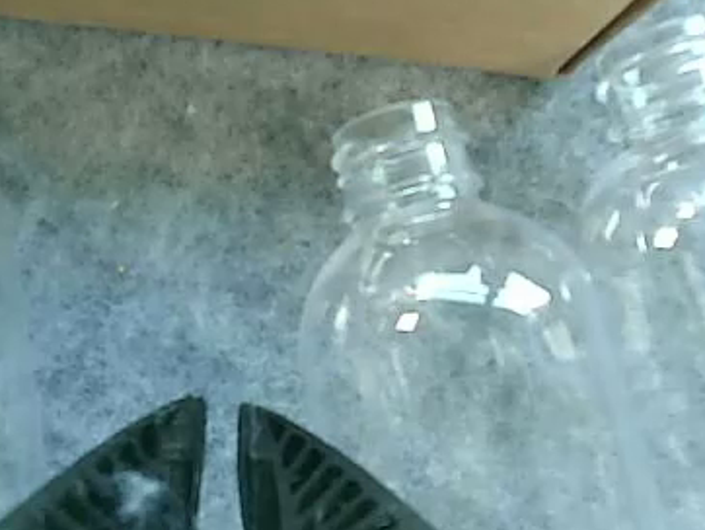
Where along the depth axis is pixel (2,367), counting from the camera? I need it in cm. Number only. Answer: 13.3
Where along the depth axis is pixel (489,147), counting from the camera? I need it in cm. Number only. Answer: 14.9
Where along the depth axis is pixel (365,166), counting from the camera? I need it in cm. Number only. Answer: 14.5
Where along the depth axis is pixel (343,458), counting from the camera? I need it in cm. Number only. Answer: 11.1
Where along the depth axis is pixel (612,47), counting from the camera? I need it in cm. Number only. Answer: 15.4
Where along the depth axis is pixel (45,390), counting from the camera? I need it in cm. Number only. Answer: 13.3
